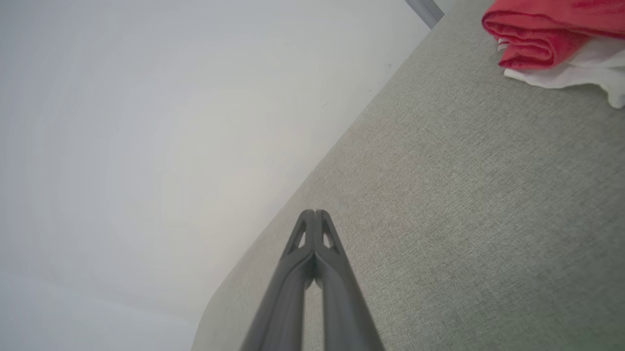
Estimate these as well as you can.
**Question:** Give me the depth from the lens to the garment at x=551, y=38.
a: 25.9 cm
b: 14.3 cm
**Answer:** b

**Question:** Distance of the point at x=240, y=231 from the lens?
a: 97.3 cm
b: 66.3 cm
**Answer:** b

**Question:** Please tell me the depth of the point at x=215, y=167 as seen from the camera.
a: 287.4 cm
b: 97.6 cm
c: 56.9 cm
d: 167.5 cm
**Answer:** c

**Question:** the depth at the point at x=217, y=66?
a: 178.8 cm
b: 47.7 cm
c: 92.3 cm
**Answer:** b

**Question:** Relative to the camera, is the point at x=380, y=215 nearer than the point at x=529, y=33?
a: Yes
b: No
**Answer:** b

